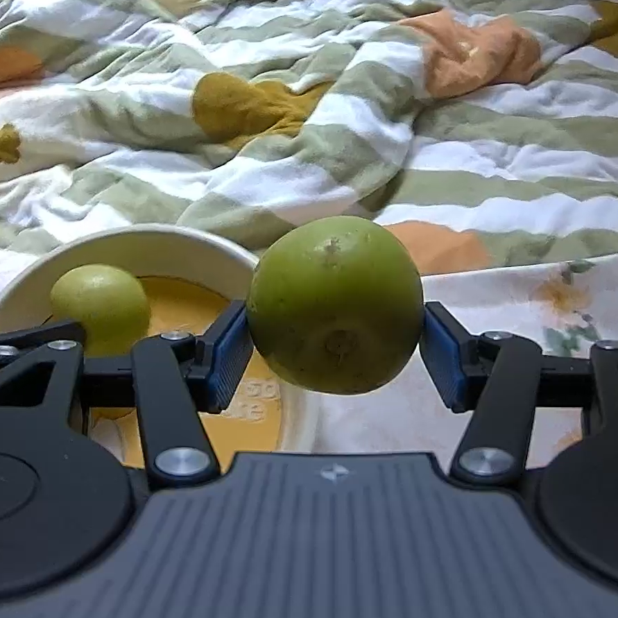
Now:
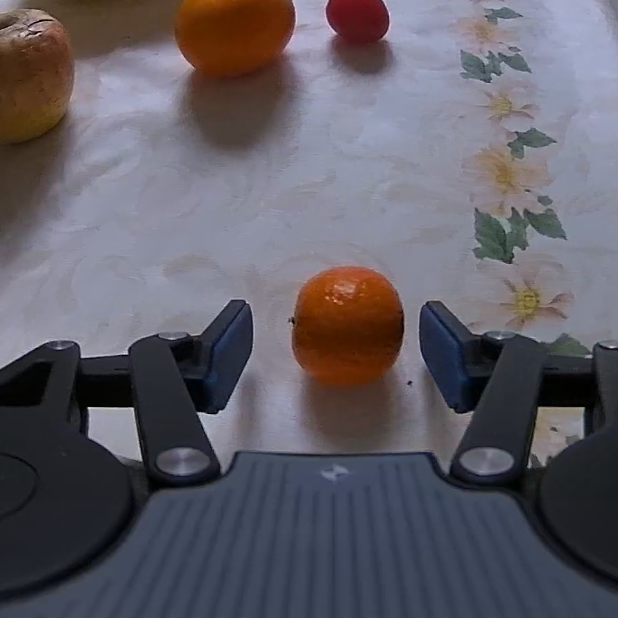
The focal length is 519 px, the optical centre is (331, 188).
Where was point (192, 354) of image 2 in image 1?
on the gripper
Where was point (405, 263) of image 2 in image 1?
out of view
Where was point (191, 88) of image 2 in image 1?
out of view
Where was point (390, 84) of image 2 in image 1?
out of view
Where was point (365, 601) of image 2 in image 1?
on the gripper
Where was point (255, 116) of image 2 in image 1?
out of view
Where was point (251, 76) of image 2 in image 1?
out of view
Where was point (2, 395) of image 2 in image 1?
on the gripper
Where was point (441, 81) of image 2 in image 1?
out of view
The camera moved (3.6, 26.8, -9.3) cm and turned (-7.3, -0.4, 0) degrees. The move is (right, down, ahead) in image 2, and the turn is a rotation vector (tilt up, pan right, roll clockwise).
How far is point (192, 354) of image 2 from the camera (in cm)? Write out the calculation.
In image 1: it moves with the camera, so can't triangulate
Depth ≈ 9.9 cm
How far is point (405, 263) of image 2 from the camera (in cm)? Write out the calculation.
In image 1: out of view, so can't triangulate
Depth ≈ 18.4 cm
